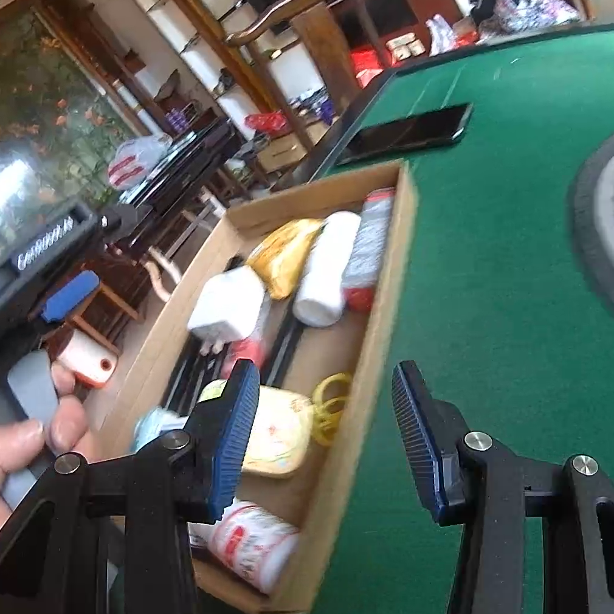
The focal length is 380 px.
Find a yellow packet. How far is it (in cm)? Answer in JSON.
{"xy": [279, 258], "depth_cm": 26.7}
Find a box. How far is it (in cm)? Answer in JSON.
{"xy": [323, 499], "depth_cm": 14.3}
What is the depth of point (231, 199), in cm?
280.7
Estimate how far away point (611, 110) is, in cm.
22.3
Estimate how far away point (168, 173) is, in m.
1.490
